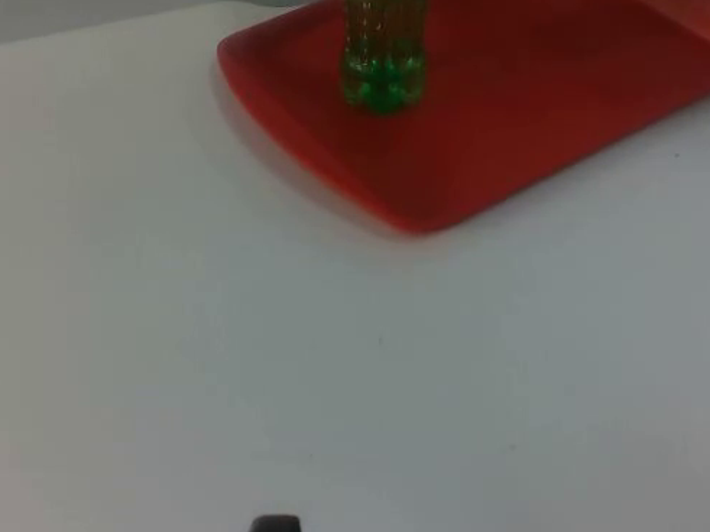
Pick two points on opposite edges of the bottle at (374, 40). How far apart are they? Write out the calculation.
Real size ≈ 5.2 cm
Edges: (346, 40), (422, 40)
Apparent size = 422 − 346 = 76 px
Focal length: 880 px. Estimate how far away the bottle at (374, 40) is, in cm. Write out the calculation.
Depth = focal length × real size / apparent size = 880 × 5.2 / 76 = 60.2 cm
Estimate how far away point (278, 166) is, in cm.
60.9
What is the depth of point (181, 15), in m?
0.73
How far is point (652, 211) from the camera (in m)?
0.58
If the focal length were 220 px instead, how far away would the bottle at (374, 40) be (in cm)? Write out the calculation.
Depth = focal length × real size / apparent size = 220 × 5.2 / 76 = 15.1 cm
